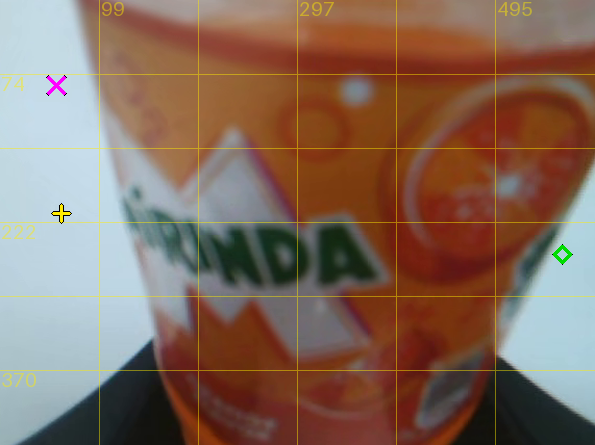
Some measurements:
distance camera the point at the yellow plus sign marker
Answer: approx. 26.5 cm
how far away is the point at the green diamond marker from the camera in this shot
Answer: approx. 25.3 cm
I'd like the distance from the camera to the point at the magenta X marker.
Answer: approx. 35.1 cm
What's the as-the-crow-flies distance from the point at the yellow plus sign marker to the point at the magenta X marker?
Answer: approx. 13.1 cm
